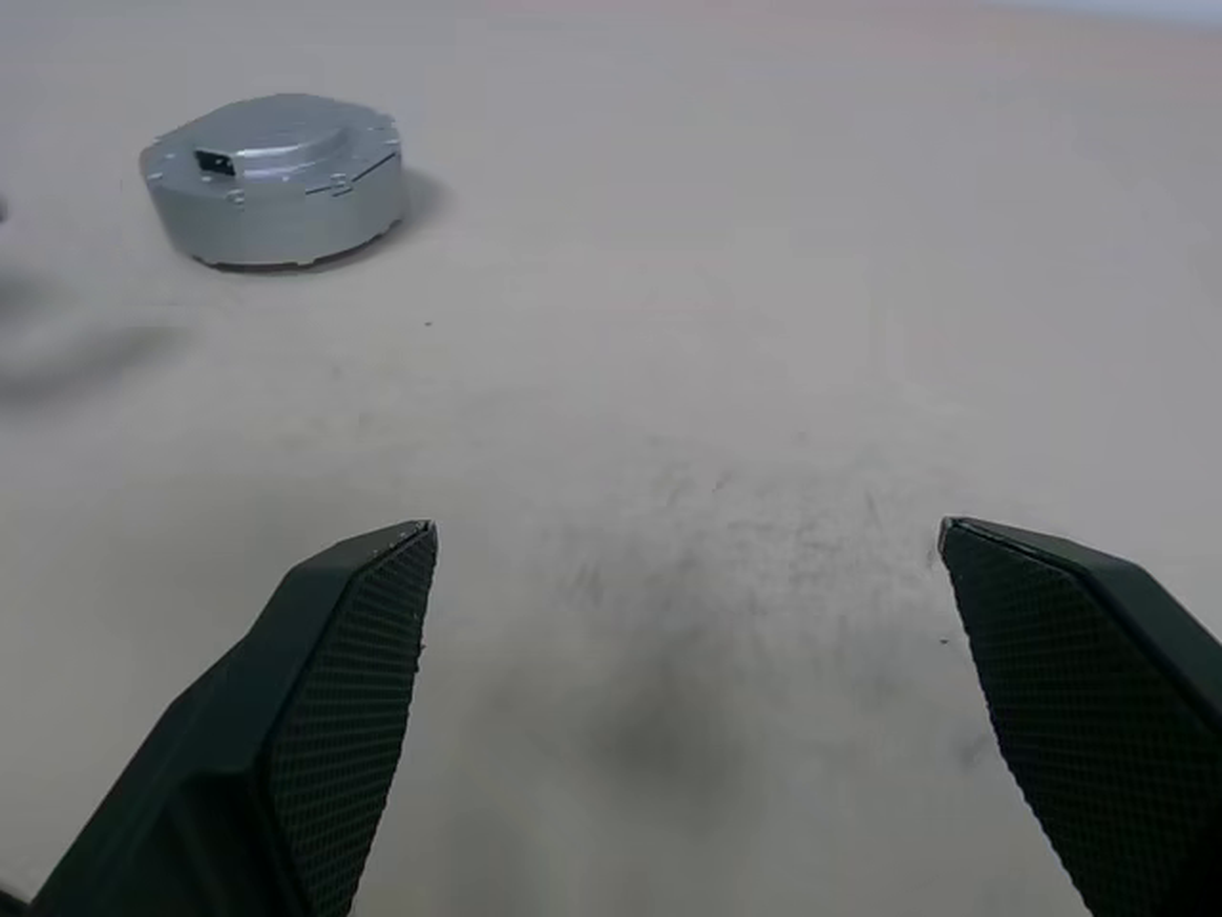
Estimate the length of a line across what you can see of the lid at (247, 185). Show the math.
Physical span ≈ 8.5 cm
Endpoints: (151, 198), (401, 165)
Span in the image = √((401 - 151)² + (198 - 165)²) = 252 px
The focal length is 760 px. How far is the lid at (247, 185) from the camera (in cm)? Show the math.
Distance = focal length × physical span / span in the image = 760 × 8.5 / 252 = 25.6 cm
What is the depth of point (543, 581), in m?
0.171
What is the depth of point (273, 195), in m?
0.245
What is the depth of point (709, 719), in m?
0.148
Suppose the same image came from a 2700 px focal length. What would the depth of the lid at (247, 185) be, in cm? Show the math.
Distance = focal length × physical span / span in the image = 2700 × 8.5 / 252 = 91.1 cm
